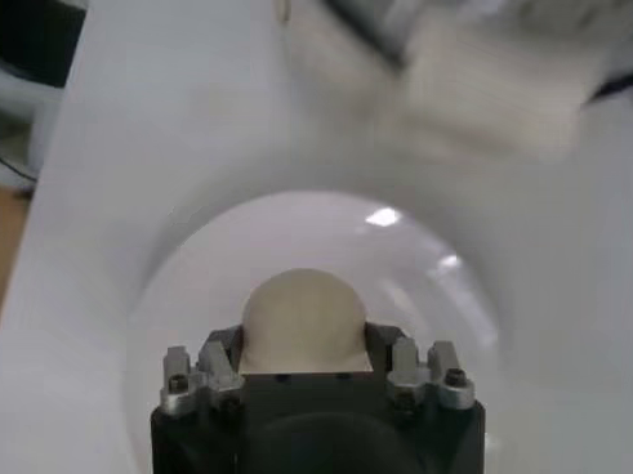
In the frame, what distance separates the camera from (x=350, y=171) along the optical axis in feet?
1.264

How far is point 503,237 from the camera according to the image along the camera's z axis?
39.7cm

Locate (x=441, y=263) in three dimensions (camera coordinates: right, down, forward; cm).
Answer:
(10.7, 2.3, 37.1)

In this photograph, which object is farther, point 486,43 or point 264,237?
point 264,237

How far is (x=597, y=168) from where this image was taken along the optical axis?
0.410 m

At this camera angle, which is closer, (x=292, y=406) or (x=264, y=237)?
(x=292, y=406)

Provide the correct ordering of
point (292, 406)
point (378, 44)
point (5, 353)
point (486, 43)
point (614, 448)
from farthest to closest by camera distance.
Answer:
point (614, 448) → point (5, 353) → point (378, 44) → point (486, 43) → point (292, 406)

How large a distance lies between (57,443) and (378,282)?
30.9cm

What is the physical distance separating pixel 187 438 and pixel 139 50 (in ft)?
1.152

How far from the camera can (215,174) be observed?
37.3 cm

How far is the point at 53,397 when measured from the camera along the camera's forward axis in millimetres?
348

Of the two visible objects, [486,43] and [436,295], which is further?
[436,295]

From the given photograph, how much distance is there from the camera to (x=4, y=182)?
0.878m

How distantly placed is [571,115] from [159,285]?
0.974 feet

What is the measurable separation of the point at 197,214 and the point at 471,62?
25.6 centimetres

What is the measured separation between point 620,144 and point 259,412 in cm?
43.2

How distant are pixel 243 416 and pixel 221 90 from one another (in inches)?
12.11

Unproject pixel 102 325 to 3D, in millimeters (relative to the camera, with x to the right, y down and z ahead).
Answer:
(-185, 76, 355)

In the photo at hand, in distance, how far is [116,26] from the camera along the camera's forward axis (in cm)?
37.0

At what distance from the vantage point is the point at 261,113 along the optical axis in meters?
0.380

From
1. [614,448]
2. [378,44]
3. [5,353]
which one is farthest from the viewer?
[614,448]

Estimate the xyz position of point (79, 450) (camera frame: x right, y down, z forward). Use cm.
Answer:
(-20.3, 18.2, 34.7)

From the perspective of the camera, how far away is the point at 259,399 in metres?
0.155
